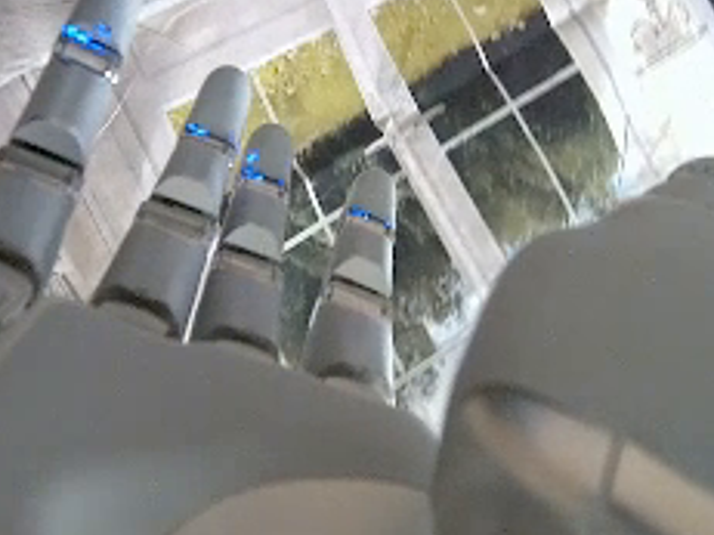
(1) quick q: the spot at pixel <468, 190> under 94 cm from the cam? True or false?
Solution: True.
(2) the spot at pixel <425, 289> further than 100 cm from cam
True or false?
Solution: False.
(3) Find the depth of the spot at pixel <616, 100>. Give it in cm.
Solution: Around 62.2 cm.
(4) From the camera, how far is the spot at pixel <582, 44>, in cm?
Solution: Around 61.5 cm.
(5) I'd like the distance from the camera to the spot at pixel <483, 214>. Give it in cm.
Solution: Around 57.9 cm.
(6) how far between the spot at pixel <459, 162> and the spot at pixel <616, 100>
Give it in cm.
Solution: Around 16.5 cm.
